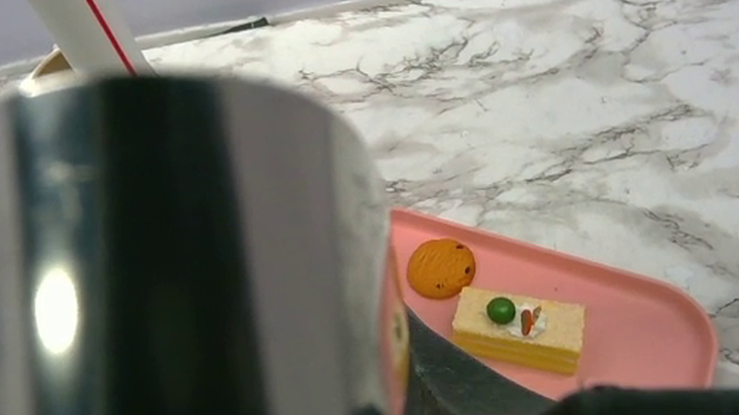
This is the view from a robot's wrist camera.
Question: With the gripper opened to 10 cm, will the cookie fit between the fingers?
Answer: Yes

Question: Length of the yellow cake slice (longest side)? Use cm.
Answer: About 6.4 cm

Question: the yellow cake slice how wide
Use cm.
Answer: About 3.7 cm

Question: What depth does the camera see the cookie at? Use cm.
Answer: About 36.3 cm

Question: Tell me how far into the scene the yellow cake slice sits, measured from the camera. Use cm.
Answer: About 29.4 cm

